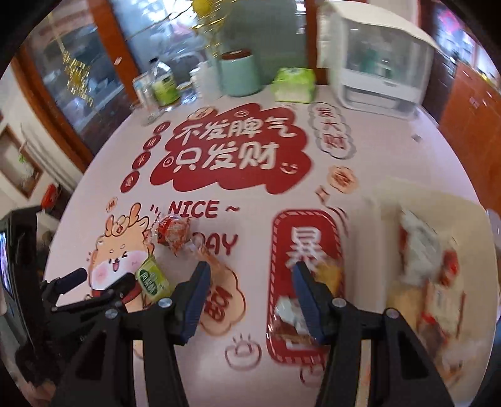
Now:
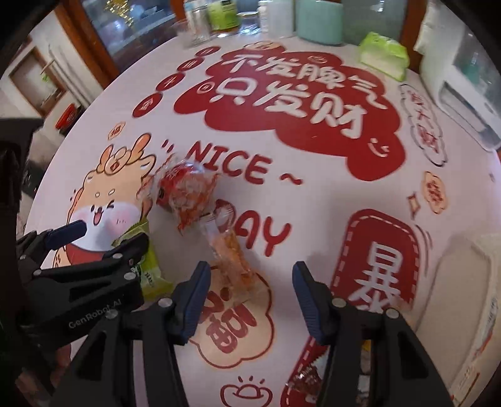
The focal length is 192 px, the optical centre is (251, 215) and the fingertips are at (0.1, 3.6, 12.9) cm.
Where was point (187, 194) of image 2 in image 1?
[174, 232]
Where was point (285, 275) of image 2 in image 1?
[241, 263]
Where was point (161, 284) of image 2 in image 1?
[170, 287]
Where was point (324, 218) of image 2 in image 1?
[257, 224]
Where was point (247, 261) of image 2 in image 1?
[218, 261]
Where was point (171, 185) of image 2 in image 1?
[164, 229]
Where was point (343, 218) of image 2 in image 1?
[269, 221]
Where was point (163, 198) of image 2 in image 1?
[162, 238]
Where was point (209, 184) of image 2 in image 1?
[185, 224]
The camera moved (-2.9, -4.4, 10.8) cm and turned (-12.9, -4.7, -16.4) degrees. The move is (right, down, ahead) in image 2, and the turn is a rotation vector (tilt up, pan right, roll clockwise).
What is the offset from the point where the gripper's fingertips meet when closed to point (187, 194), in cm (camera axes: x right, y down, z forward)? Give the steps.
In image 1: (174, 232)
Lens distortion: small
Without the rotation = (174, 232) rotated by (12.9, 4.7, 16.4) degrees = (195, 169)
Shift in y = 169 - 194 = -25 px
Pixels from centre = 169 - 215 = -46 px
Depth = (focal length * move down - pixels from centre * move ahead) / shift = (192 * (-4.4) - (-46) * 10.8) / (-25) = (-844.8 - (-496.8)) / (-25) = -348 / (-25) = 13.9 cm
Right of the camera ~ -4.9 cm
Down from the camera ~ -1.6 cm
From the fingertips = (right, down, depth) - fingertips = (-4.9, -1.6, 13.9) - (0.1, 3.6, 12.9) = (-5.0, -5.2, 1.0) cm
Is that point where the fingertips would close? no
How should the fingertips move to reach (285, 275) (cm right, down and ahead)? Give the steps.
In image 1: (241, 263)
Lens distortion: small
Without the rotation = (241, 263) rotated by (12.9, 4.7, 16.4) degrees = (250, 217)
Shift in y = 217 - 275 = -58 px
Pixels from centre = 217 - 215 = 2 px
Depth = (focal length * move down - pixels from centre * move ahead) / shift = (192 * (-4.4) - 2 * 10.8) / (-58) = (-844.8 - 21.6) / (-58) = -866.4 / (-58) = 14.9 cm
Right of the camera ~ 2.8 cm
Down from the camera ~ 4.9 cm
From the fingertips = (right, down, depth) - fingertips = (2.8, 4.9, 14.9) - (0.1, 3.6, 12.9) = (2.7, 1.3, 2.0) cm
Is that point where the fingertips would close? no
